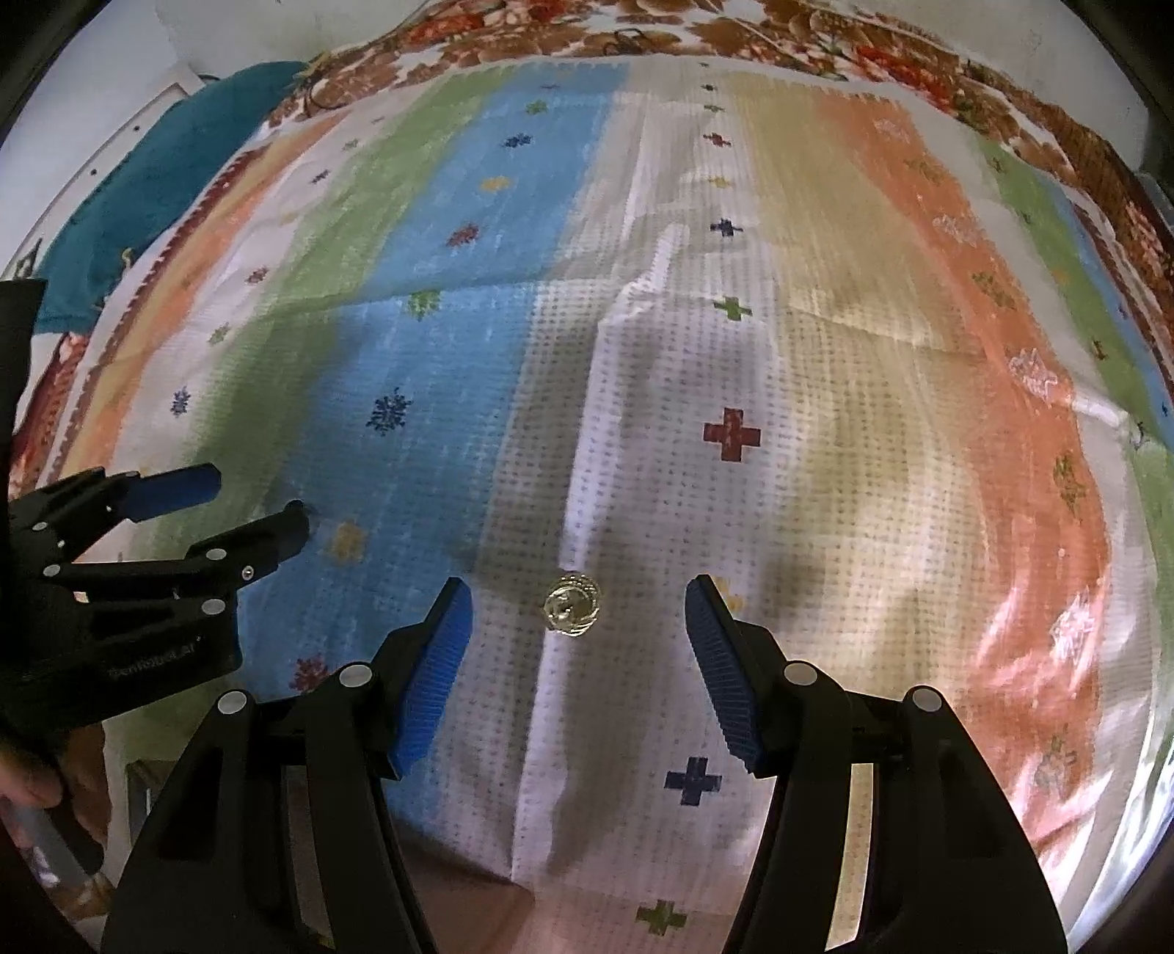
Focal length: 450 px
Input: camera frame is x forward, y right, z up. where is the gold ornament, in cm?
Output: (13.8, -0.4, -3.9)
